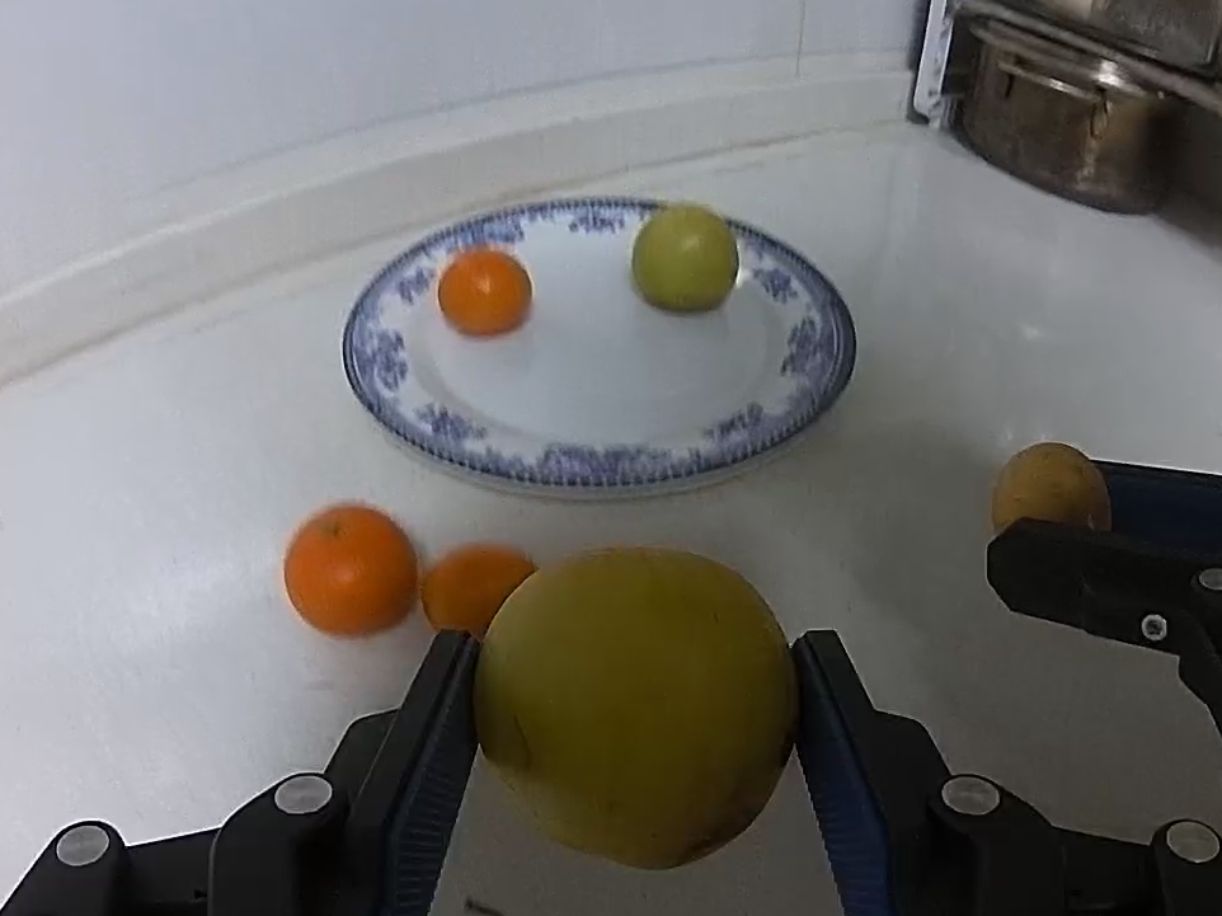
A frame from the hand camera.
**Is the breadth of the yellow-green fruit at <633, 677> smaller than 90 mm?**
yes

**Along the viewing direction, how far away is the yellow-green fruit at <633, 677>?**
93 mm

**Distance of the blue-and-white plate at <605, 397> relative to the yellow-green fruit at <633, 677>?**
216 mm

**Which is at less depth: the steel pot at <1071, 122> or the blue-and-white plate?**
the blue-and-white plate

